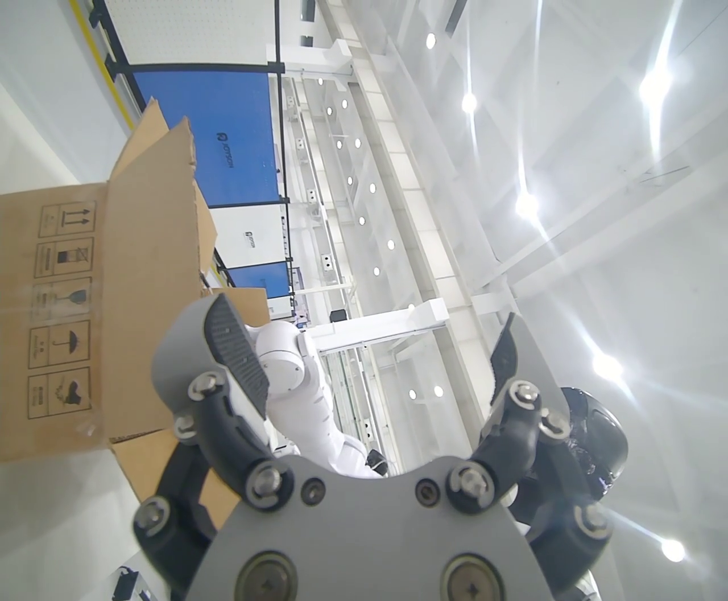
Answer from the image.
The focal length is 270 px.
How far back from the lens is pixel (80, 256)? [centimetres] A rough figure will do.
Depth: 22 cm.
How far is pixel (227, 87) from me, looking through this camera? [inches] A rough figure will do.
Estimated at 76 in.
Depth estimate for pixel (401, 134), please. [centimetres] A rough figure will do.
Somewhere near 571 cm.
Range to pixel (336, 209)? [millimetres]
Close to 7239 mm.
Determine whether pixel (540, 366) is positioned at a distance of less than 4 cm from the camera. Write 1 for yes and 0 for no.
0
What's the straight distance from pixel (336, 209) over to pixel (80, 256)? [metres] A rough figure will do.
The distance is about 7.45 m.
